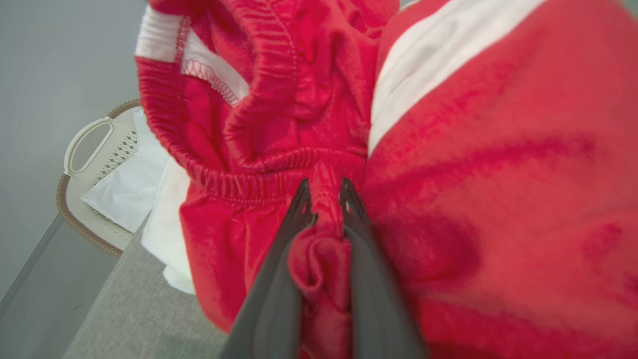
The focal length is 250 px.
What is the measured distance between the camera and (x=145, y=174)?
0.464 metres

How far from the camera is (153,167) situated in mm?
470

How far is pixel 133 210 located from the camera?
1.414ft

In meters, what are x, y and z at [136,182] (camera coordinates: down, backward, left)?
(0.023, -0.457, 0.352)

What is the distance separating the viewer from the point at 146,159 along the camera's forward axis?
1.567 ft

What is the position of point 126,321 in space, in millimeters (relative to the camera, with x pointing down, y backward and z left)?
(76, -116, 97)

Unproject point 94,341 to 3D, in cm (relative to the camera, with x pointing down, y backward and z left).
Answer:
(8.9, -11.7, 11.7)

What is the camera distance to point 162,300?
11.6 cm

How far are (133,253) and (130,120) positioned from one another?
452mm

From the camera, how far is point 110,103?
46.9 cm

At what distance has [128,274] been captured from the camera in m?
0.127

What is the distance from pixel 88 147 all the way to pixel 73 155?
0.109 feet

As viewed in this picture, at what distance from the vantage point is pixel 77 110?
434 millimetres

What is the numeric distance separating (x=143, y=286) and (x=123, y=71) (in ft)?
1.734

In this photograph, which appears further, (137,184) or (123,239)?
(137,184)

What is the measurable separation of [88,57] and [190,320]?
545mm

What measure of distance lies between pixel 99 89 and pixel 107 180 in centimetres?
17.6

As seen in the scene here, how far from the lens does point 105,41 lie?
42.6 centimetres

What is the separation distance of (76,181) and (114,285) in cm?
42.8
